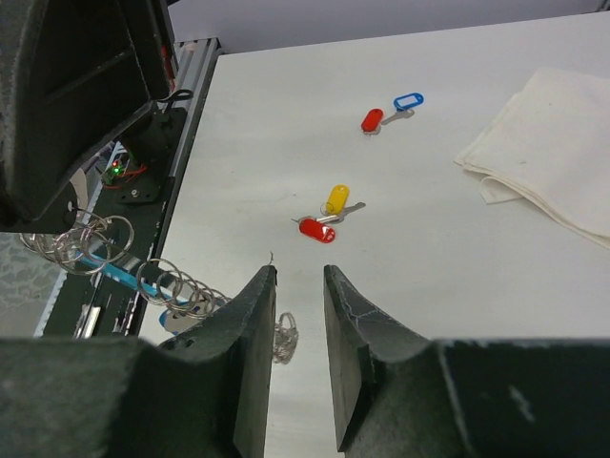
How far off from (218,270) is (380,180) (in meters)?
0.243

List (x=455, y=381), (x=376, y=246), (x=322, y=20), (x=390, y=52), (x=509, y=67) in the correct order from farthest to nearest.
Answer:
1. (x=322, y=20)
2. (x=390, y=52)
3. (x=509, y=67)
4. (x=376, y=246)
5. (x=455, y=381)

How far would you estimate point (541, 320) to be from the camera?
0.378 meters

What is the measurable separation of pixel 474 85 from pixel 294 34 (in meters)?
0.362

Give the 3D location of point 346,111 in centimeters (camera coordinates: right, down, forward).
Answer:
(6.5, -18.6, 58.1)

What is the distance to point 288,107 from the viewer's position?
1.993ft

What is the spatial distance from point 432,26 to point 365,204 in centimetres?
43.5

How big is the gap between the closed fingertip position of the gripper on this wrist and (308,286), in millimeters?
293

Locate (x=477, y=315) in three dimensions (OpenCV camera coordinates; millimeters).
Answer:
(182, 90, 391)

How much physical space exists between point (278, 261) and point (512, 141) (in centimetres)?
34.3

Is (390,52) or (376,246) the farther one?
(390,52)

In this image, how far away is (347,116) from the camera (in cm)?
57.4

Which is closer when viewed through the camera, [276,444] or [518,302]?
[276,444]

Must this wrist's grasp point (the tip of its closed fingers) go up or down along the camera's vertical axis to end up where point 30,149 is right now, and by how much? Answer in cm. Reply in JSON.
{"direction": "up", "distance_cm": 4.1}

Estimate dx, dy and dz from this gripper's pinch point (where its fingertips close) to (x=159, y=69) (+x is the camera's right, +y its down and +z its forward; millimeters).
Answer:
(-61, -86, 10)

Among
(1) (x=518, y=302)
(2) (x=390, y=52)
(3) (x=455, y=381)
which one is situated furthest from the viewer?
(2) (x=390, y=52)

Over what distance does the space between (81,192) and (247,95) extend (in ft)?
1.760

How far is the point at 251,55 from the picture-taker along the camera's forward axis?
2.301 ft

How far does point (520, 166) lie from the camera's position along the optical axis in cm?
45.7

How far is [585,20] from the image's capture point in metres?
0.599

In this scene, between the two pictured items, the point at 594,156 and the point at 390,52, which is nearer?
the point at 594,156

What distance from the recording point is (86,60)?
0.447 ft

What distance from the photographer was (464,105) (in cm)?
54.7

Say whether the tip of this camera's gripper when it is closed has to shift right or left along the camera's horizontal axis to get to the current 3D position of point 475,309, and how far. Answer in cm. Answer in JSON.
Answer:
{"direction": "right", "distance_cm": 18.3}

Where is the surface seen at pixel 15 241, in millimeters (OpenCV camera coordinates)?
(-427, 17, 543)

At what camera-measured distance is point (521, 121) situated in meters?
0.502

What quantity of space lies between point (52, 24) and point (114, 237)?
445 millimetres
